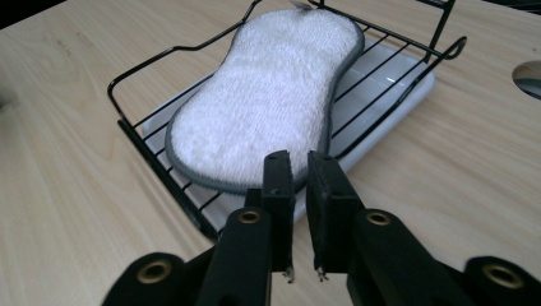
Could you check which is nearer to the camera, the spot at pixel (452,110) or the spot at pixel (513,256)?
=> spot at pixel (513,256)
Which is closer to where the photo was taken from, the pale grey drip tray at (417,94) or the spot at pixel (496,59)?
=> pale grey drip tray at (417,94)
Can you tell how far the spot at pixel (77,218) is from the camera, in centimeters?
=> 19.6
depth from camera for the spot at pixel (517,100)
(in centimeters)
=> 20.0
Tell me the distance between the camera and the spot at pixel (81,161). (in centimeters)
=> 22.7
Distance between the spot at pixel (517,100) and the pale grey drip tray at (417,94) please
(in centimeters)
=> 8.3
In this picture, how far from the camera is the spot at pixel (375,49), in centimeters?
=> 21.0
